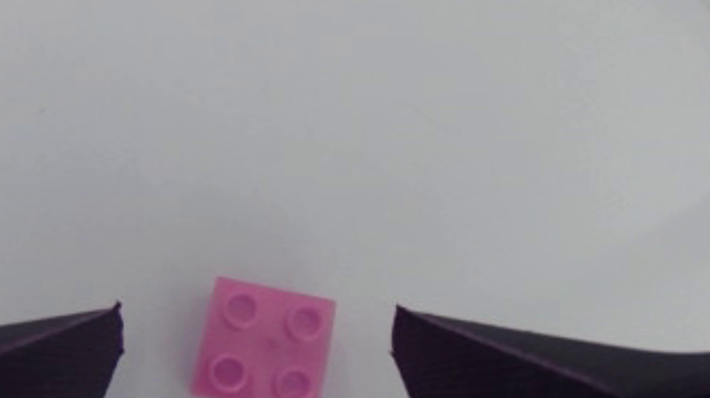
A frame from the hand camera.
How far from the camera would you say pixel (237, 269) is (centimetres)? ~13.8 centimetres.
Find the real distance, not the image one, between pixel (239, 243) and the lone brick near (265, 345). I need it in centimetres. ~3.5 centimetres.
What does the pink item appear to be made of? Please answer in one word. Plastic
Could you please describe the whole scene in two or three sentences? A pink toy brick with four round studs on top sits on a plain, pale surface. The dark jaws of a gripper reach in from the lower left and lower right, with the brick between them. The rest of the surface looks mostly empty.
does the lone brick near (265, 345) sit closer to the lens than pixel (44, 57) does Yep.
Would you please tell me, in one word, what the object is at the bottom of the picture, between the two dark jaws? Brick
